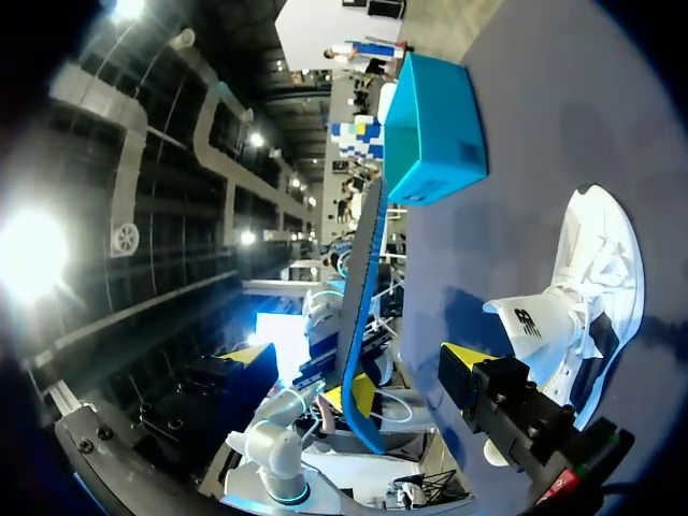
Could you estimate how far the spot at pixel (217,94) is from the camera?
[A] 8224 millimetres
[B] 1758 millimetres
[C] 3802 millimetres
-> C
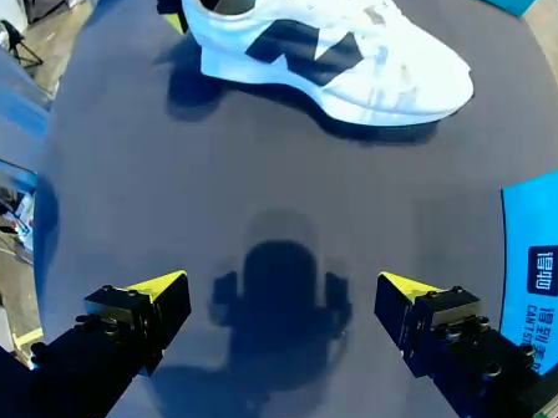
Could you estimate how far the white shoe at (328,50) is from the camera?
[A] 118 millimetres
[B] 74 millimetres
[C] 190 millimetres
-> C
